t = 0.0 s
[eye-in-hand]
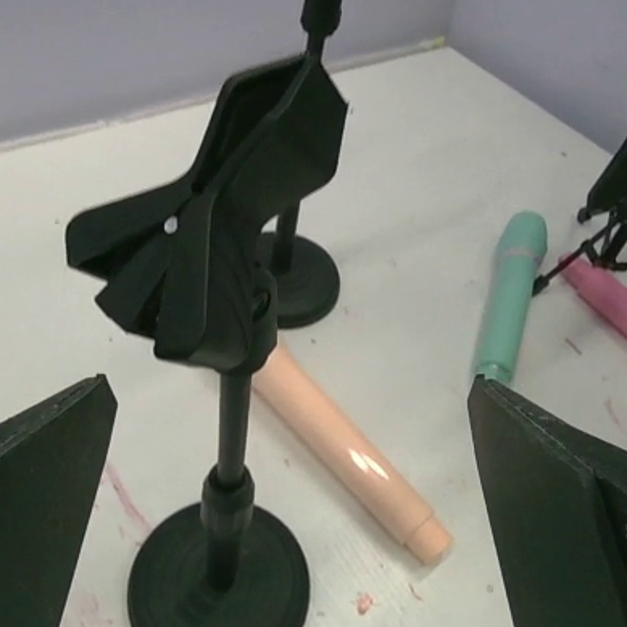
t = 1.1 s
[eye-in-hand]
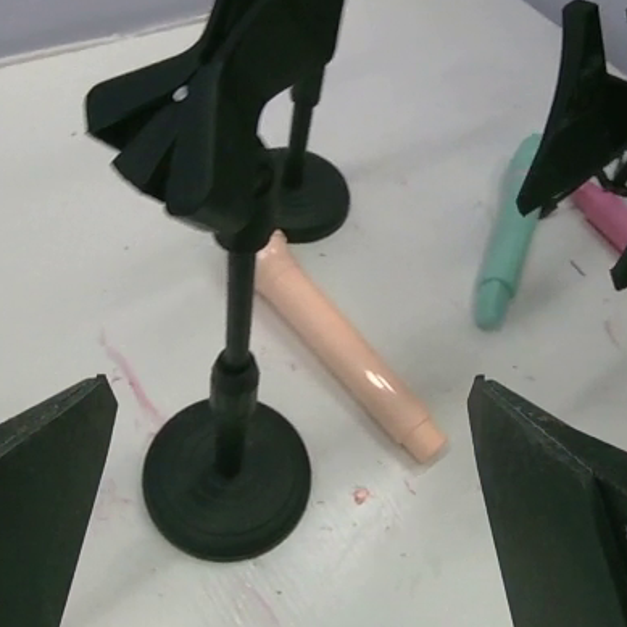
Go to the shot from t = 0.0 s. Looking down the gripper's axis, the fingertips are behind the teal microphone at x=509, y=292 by 29.3 cm.
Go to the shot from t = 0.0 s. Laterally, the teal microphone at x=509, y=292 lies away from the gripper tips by 17.8 cm to the right.
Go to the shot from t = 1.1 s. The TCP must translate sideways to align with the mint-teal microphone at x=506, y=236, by 17.2 cm to the right.
